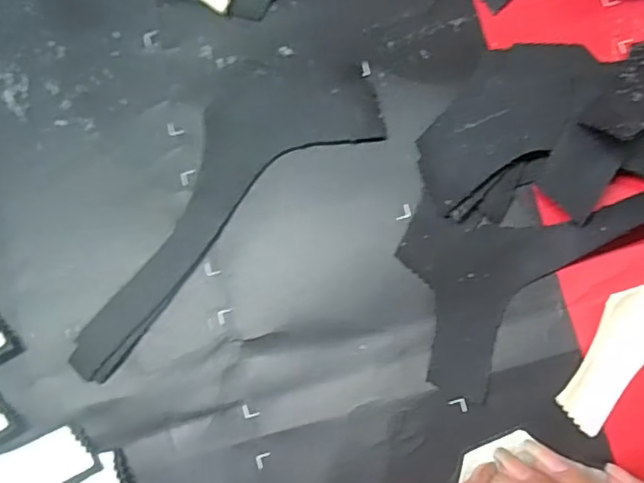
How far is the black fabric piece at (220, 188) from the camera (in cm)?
27.5
